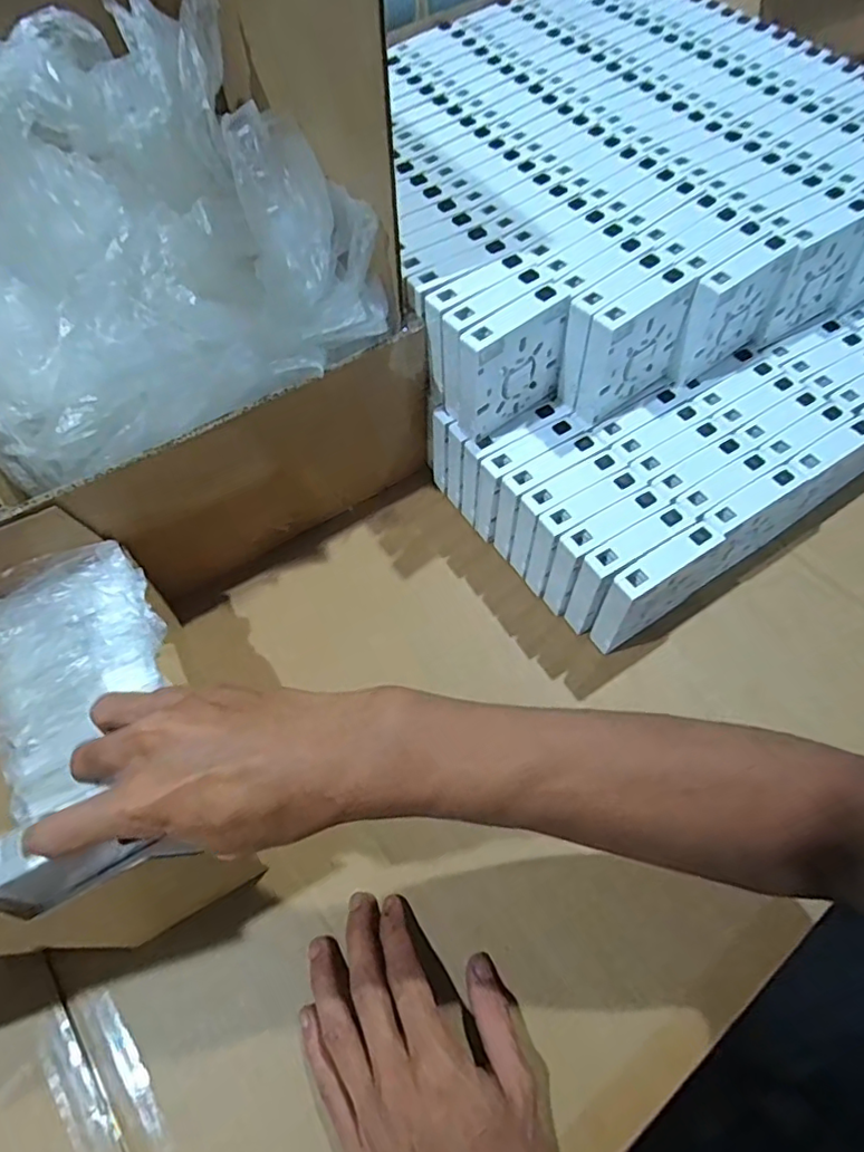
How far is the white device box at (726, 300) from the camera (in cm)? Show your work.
Endpoints: (773, 234), (687, 382)
Physical size ~ 13.0 cm
Apparent size = sqrt((773 - 687)**2 + (382 - 234)**2) = 171 px
Focal length ~ 620 px
Depth = focal length * physical size / apparent size = 620 * 13.0 / 171 = 47.1 cm
